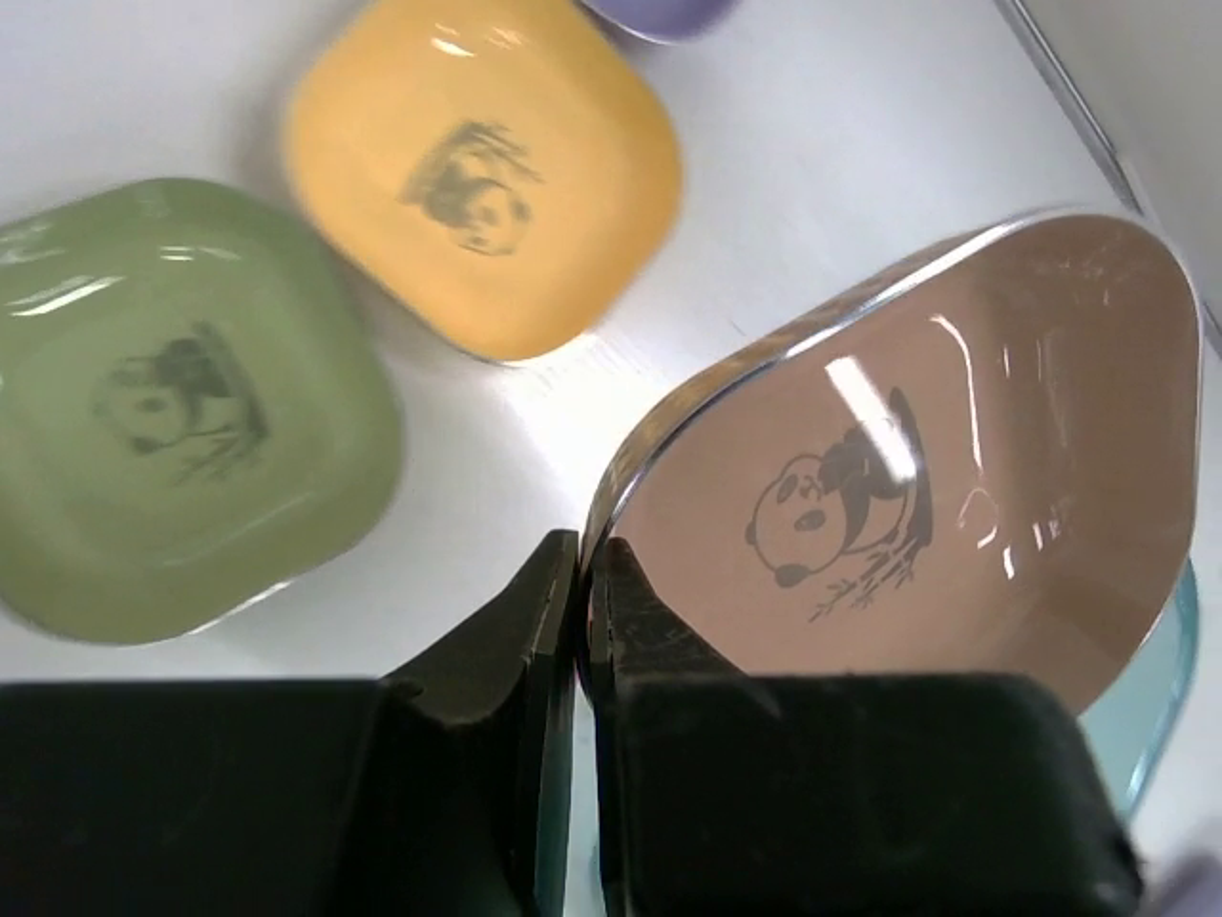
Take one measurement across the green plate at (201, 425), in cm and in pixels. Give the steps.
Actual span ≈ 15.3 cm
Opposite edges: (200, 182), (200, 627)
Span in the image = 627 - 182 = 445 px
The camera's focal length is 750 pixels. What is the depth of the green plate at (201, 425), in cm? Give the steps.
Distance = focal length × actual span / span in the image = 750 × 15.3 / 445 = 25.8 cm
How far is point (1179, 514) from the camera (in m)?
0.18
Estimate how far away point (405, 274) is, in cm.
30.7
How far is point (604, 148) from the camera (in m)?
0.33
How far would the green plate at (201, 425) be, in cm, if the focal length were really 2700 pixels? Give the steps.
Distance = focal length × actual span / span in the image = 2700 × 15.3 / 445 = 92.8 cm
